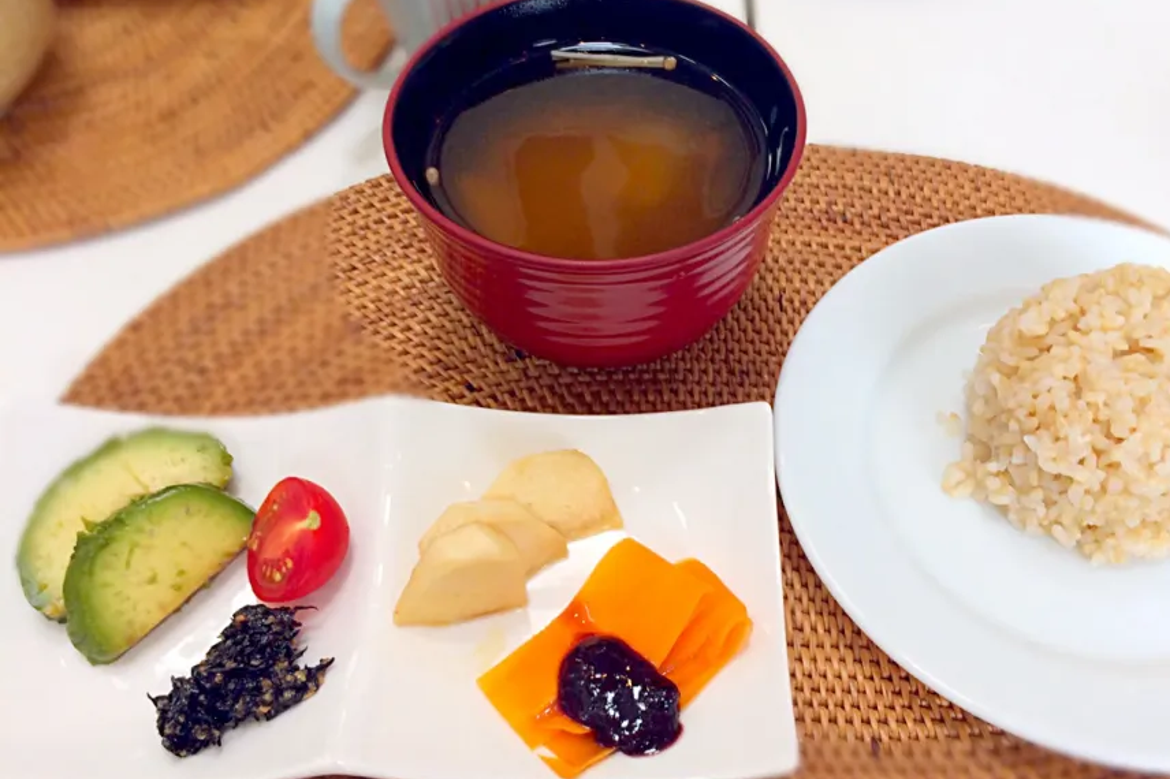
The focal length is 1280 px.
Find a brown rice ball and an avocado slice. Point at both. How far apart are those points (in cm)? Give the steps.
Brown rice ball: pixel (1118, 414), depth ≈ 31.9 cm
Avocado slice: pixel (108, 496), depth ≈ 31.7 cm
Gap across the image ≈ 25.1 cm
Depth gap = 31.9 - 31.7 = 0.2 cm
Distance = √(gap across the image² + depth gap²) = √(25.1² + 0.2²) = 25.1 cm
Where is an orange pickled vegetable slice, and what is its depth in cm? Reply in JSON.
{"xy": [634, 618], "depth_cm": 30.2}
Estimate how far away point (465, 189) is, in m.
0.33
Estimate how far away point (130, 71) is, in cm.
44.6
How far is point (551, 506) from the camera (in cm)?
32.0
